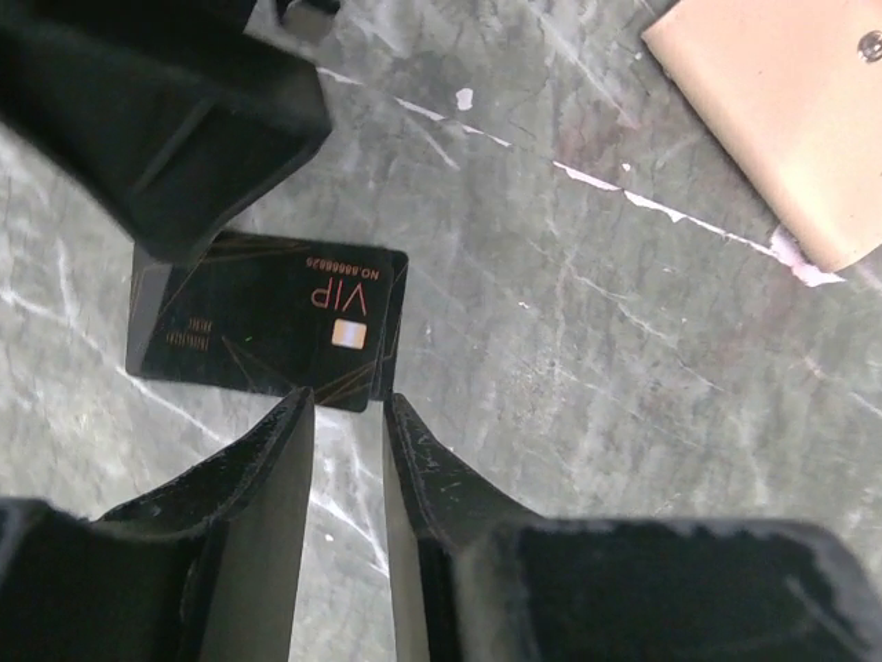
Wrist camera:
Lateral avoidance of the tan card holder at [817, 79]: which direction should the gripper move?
Left

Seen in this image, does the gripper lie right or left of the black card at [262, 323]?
Right

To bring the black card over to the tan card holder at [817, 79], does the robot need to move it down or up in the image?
Up

